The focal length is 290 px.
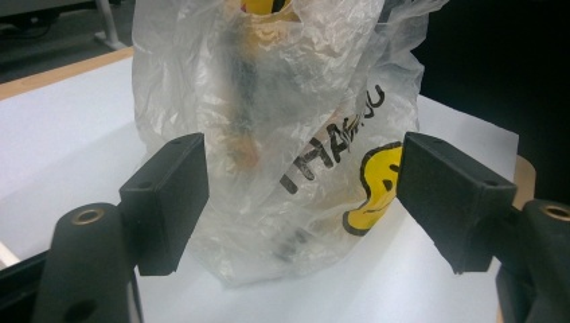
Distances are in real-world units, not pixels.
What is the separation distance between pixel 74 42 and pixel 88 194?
1797mm

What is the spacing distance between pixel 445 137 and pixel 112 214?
1.358 ft

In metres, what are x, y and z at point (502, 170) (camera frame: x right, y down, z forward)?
(0.271, 0.012, 0.357)

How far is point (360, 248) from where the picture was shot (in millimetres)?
255

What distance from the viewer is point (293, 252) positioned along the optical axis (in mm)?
237

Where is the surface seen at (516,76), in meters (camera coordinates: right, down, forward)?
(0.322, -0.117, 0.397)

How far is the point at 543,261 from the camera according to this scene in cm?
5.6

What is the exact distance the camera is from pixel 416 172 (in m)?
0.10

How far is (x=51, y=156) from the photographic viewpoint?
274 millimetres

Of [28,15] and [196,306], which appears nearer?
[196,306]

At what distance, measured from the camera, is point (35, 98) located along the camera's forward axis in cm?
32.5

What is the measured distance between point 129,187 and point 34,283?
26 millimetres

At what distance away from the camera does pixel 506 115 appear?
42.3 cm

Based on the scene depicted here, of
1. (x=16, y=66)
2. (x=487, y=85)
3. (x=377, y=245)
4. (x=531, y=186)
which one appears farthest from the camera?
(x=16, y=66)

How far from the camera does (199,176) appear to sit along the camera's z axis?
98 millimetres

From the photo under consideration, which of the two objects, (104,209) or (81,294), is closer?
(81,294)

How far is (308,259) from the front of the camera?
0.787ft

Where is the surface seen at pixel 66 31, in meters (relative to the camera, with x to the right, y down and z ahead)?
(-1.243, -0.740, 1.653)

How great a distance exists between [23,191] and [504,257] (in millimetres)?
324

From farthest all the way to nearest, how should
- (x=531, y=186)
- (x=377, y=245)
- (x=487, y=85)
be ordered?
(x=487, y=85), (x=531, y=186), (x=377, y=245)

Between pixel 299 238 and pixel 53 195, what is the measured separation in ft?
0.69

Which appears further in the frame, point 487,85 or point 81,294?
point 487,85

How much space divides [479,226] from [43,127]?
1.237 feet
